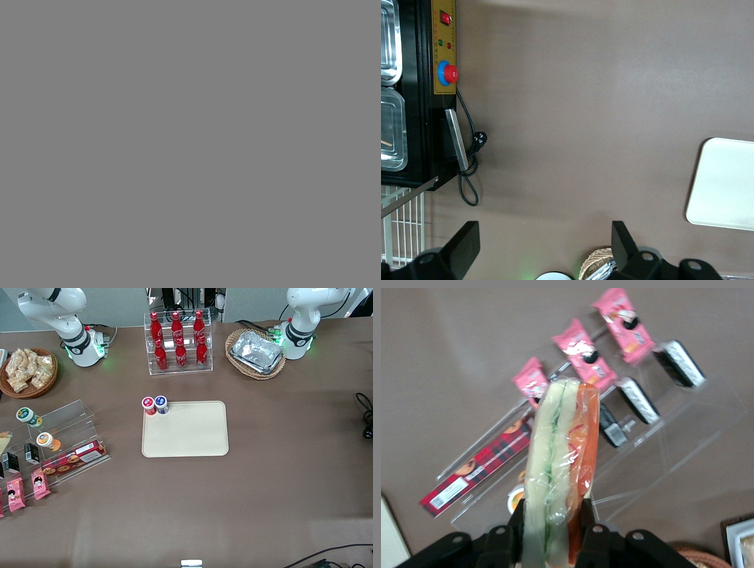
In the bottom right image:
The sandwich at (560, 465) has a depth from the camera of 15 centimeters.
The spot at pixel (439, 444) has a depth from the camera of 50 centimeters.
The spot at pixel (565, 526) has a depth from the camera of 13 centimeters.
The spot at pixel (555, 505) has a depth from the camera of 14 centimeters.
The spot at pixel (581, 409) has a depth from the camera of 17 centimeters.
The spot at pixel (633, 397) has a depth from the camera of 34 centimeters.
